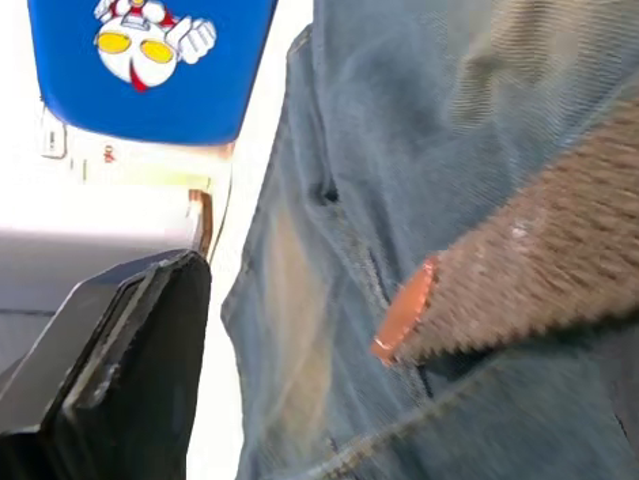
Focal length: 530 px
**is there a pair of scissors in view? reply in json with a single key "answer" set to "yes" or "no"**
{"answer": "no"}

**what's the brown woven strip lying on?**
it's lying on some faded blue denim.

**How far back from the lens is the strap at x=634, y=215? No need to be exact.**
Roughly 0.06 metres from the viewpoint.

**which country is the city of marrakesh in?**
morocco

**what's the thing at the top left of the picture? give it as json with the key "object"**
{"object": "blue item with a cartoon character on it"}

